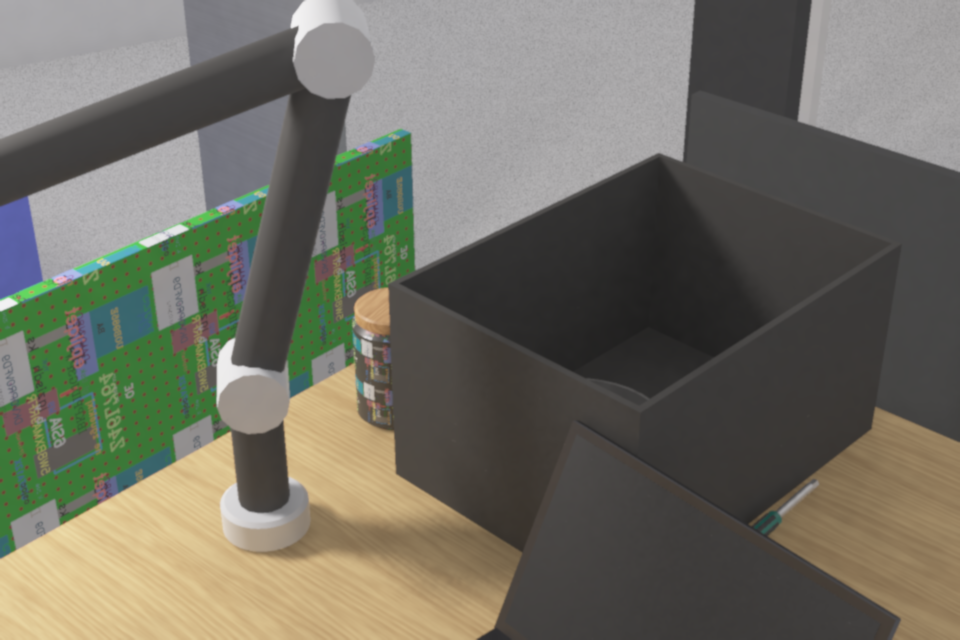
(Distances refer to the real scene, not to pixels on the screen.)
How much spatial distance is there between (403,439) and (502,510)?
135 mm

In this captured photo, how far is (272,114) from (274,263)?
1773 mm

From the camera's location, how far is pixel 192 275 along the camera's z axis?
1748 mm

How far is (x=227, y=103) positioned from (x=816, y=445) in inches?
26.84

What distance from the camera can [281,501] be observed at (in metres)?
1.385

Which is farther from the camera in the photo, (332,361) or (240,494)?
(332,361)

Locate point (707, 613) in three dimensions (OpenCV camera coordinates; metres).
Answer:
(0.174, 0.225, 1.140)

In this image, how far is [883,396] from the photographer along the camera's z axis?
1.999 m

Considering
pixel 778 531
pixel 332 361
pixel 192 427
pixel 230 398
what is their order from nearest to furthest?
1. pixel 230 398
2. pixel 778 531
3. pixel 192 427
4. pixel 332 361

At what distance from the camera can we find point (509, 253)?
148.2 centimetres

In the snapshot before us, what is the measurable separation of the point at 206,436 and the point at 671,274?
62.2cm

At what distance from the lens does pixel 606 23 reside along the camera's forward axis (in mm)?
4961

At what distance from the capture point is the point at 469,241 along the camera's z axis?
11.970ft

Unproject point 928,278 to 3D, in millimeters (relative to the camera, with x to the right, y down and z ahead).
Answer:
(567, -52, 1878)

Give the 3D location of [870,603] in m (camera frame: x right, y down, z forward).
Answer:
(0.276, 0.200, 1.051)

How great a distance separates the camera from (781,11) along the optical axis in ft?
9.272

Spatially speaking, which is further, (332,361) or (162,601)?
(332,361)

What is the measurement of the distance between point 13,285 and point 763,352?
1.470 meters

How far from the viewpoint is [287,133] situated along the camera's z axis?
120.4 centimetres

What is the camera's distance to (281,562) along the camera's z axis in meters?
1.376

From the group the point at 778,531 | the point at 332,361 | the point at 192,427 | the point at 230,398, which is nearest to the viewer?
the point at 230,398

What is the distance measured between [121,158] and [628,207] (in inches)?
24.84

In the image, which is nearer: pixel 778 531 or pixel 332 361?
pixel 778 531
